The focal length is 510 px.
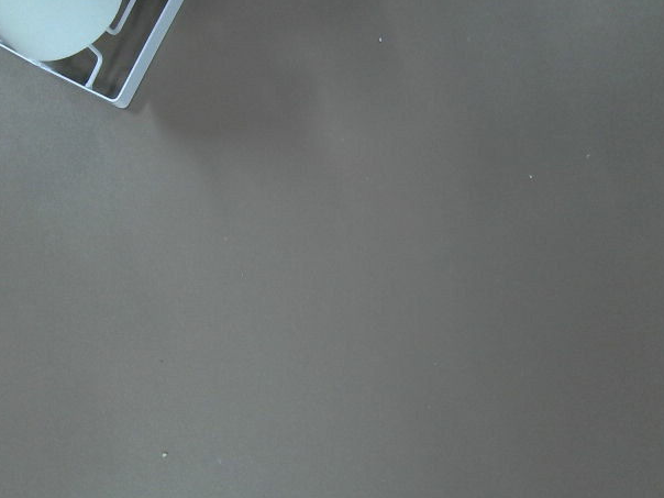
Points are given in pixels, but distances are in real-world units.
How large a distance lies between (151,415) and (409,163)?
0.805ft

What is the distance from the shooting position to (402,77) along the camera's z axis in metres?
0.351

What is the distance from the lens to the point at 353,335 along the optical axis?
341 millimetres

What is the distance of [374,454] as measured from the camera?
33.5 centimetres

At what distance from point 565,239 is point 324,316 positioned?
16.6 cm

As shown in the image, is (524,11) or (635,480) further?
(524,11)

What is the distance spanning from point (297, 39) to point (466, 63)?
118mm

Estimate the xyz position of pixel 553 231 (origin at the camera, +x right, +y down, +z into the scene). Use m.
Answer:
(0.145, -0.012, 0.336)

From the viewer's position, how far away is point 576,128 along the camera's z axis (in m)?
0.340

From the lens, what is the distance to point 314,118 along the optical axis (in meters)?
0.354

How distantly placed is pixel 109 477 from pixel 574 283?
33.7 centimetres

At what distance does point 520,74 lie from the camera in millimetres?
345

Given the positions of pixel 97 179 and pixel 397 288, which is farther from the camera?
pixel 97 179

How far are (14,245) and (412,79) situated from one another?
0.306m

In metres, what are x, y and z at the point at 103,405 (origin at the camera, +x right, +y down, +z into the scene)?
(-0.157, 0.108, 0.351)

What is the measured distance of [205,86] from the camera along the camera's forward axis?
362 mm

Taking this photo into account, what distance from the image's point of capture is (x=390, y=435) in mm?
335

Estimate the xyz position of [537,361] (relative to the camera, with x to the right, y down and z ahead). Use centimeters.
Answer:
(13.2, 7.2, 33.1)

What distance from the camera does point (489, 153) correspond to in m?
0.343

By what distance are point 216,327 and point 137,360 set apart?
0.195 feet
